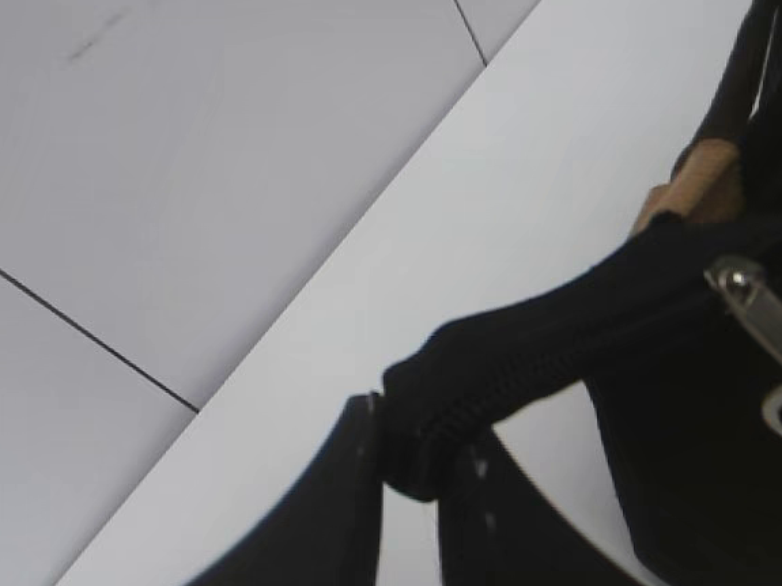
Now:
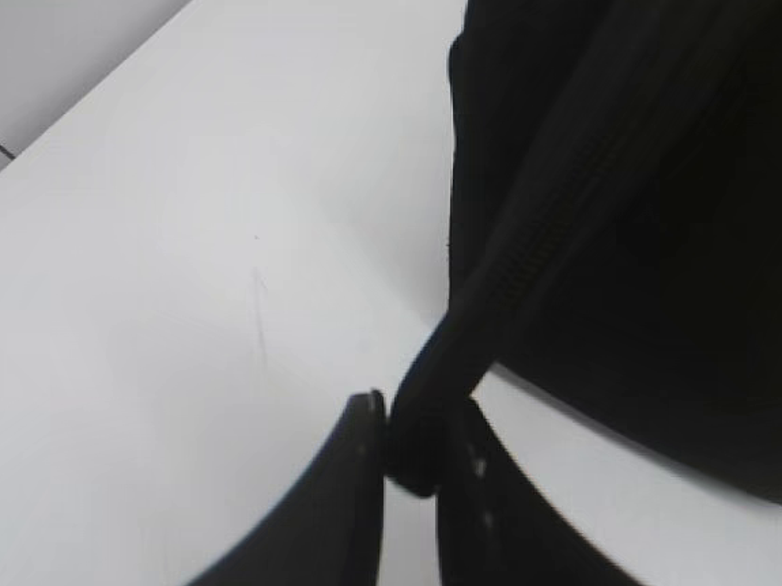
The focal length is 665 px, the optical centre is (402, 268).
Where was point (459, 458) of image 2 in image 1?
on the gripper
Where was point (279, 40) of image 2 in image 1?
[409, 269]
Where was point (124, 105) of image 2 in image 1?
[282, 345]
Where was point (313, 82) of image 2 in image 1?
[444, 302]
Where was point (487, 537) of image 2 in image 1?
on the gripper
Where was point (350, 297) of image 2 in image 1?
hidden
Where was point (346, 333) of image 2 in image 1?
hidden
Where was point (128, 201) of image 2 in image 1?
[291, 435]
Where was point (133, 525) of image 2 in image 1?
out of view
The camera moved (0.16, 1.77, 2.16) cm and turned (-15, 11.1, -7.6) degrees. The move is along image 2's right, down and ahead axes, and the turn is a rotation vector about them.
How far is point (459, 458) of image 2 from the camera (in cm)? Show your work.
Same point in image 1: it moves with the camera, so can't triangulate
Estimated depth ≈ 9.4 cm
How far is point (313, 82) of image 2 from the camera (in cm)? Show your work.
Same point in image 1: (444, 302)
Lens distortion: small
Corrected for the turn = (444, 302) rotated by (15, -11.1, 7.6) degrees = (321, 122)
Shift in y = 122 − 82 = 40 px
Pixels from centre = 122 − 268 = -146 px
Depth = (focal length × move down − pixels from centre × move ahead) / shift = (665 × 1.77 − (-146) × 2.16) / 40 = (1177.05 − (-315.36)) / 40 = 1492.41 / 40 = 37.3 cm
